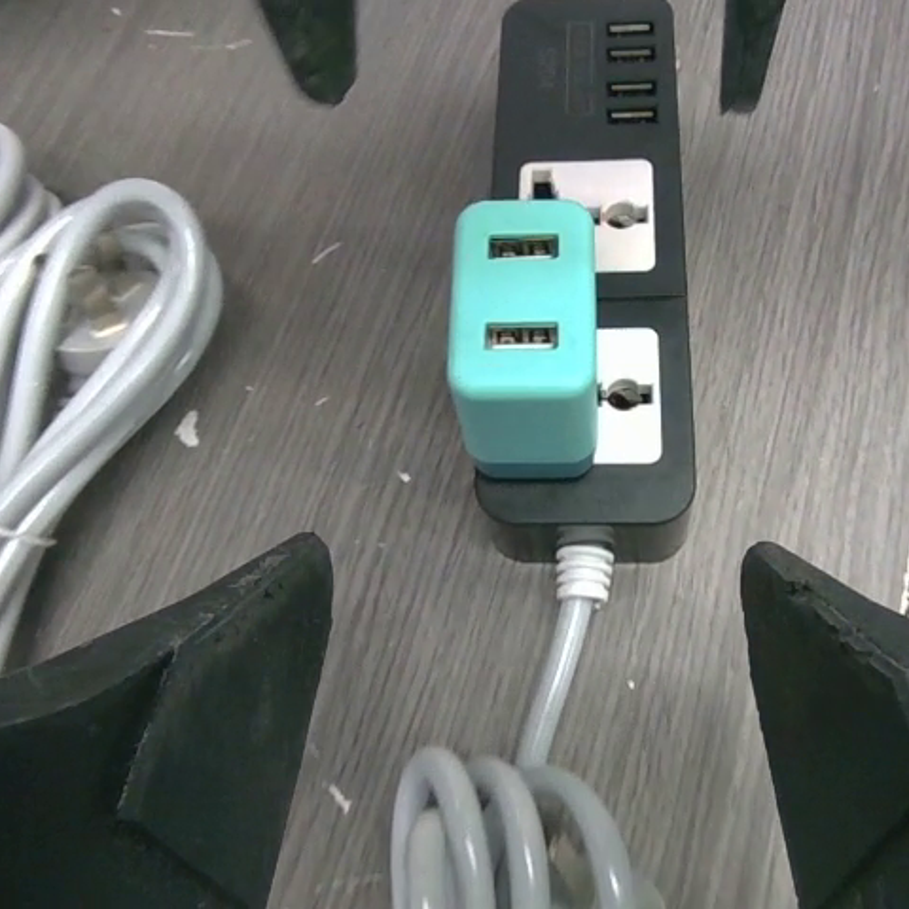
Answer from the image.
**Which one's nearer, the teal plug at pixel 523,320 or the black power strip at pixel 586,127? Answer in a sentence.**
The teal plug is closer.

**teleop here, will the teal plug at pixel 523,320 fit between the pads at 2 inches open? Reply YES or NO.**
YES

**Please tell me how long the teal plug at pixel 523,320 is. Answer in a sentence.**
My estimate is 2.1 inches.

